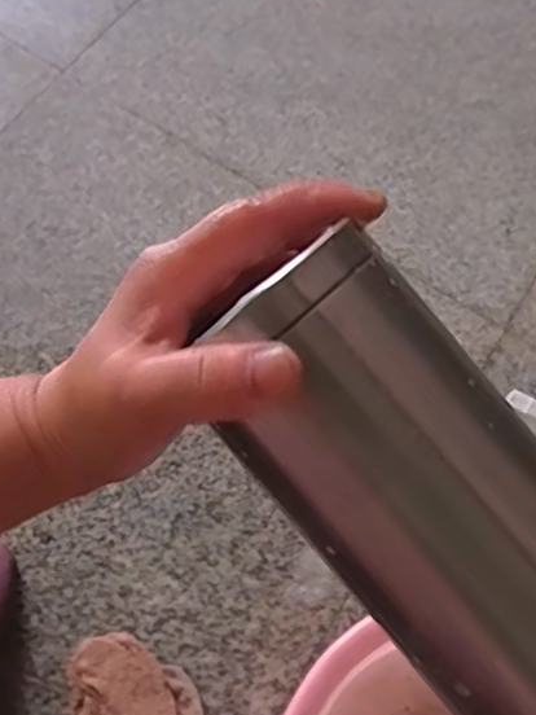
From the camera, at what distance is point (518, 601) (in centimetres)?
25.8

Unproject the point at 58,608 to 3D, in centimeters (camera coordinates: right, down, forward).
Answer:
(-19.0, 22.5, 64.7)

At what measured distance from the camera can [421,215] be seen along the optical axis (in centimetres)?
85.8

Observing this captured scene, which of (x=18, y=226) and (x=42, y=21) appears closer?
(x=18, y=226)

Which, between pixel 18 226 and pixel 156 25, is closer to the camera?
pixel 18 226

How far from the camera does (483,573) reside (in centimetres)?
26.3

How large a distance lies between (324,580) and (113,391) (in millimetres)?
517

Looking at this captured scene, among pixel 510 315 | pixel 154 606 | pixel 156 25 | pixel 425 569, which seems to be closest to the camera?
pixel 425 569

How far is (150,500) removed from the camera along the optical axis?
0.684 m

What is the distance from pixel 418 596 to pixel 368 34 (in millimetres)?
873

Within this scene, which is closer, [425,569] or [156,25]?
[425,569]

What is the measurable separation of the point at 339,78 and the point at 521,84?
22.8cm

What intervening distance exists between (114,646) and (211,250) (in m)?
0.503

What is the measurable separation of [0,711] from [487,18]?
0.994 m

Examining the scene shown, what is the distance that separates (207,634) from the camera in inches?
25.62

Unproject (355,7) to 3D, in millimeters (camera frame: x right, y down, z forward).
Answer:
(111, -462, 995)

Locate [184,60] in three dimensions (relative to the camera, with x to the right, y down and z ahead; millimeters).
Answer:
(-109, -376, 933)

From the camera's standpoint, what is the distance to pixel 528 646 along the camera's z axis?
25.4 centimetres

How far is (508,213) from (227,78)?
1.248 ft

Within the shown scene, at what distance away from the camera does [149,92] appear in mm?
912

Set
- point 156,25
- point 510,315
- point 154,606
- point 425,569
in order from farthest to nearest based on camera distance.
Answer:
point 156,25 → point 510,315 → point 154,606 → point 425,569

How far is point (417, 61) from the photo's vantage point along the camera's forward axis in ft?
3.154

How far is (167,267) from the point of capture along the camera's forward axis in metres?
0.232
